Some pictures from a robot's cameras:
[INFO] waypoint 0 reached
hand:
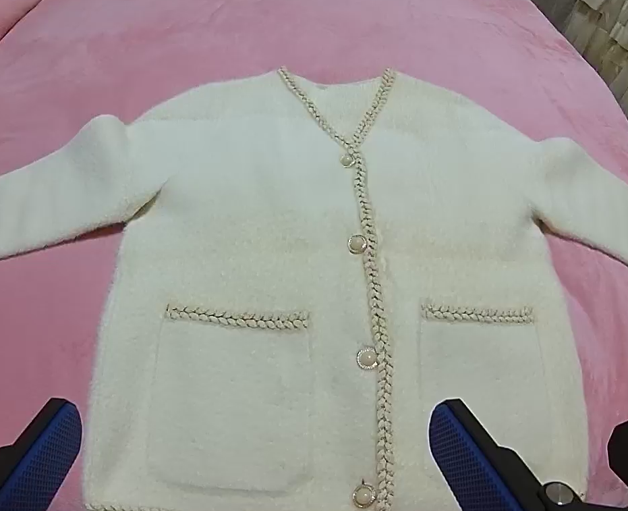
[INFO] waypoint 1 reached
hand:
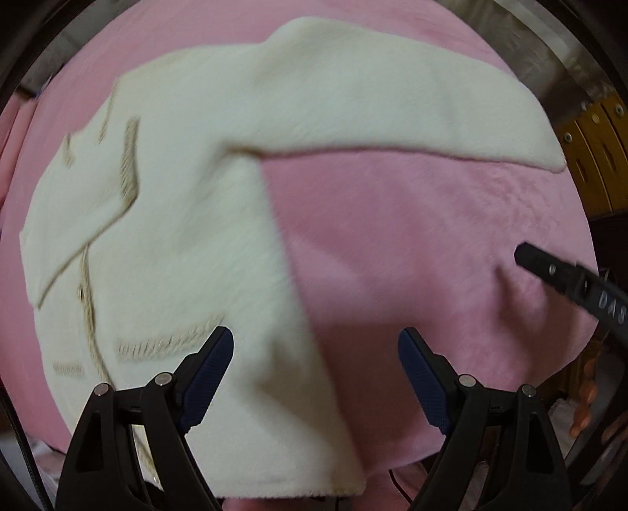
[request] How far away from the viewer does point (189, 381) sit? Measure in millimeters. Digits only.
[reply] 70
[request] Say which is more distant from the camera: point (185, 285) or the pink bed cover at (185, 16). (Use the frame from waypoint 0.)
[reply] pink bed cover at (185, 16)
